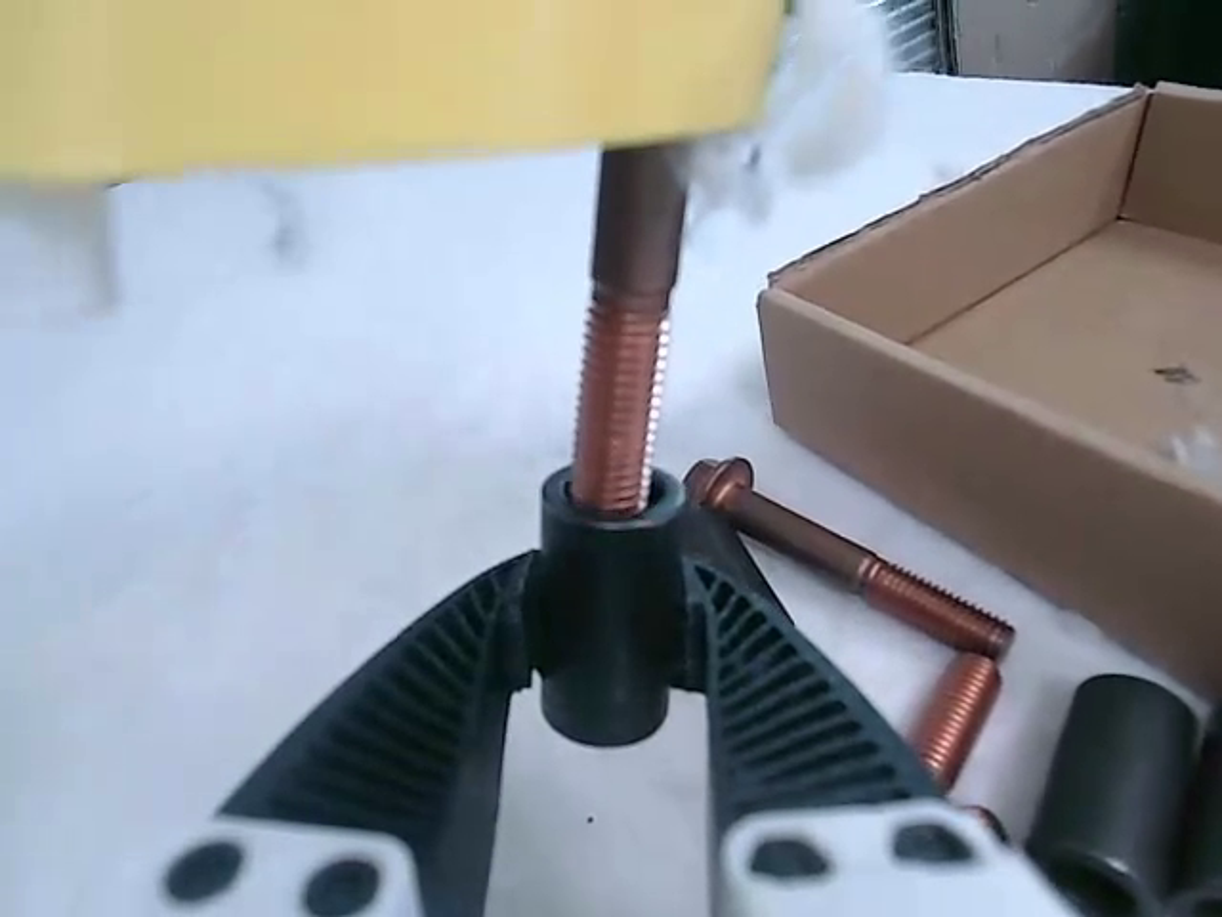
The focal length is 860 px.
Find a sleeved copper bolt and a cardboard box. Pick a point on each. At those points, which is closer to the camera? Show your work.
Sleeved copper bolt: at (718, 486), depth ~ 19.0 cm
Cardboard box: at (999, 354), depth ~ 23.9 cm
Comparison: 19.0 < 23.9
Closer: sleeved copper bolt
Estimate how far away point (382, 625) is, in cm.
19.0
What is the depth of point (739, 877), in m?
0.071
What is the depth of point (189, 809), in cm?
16.0
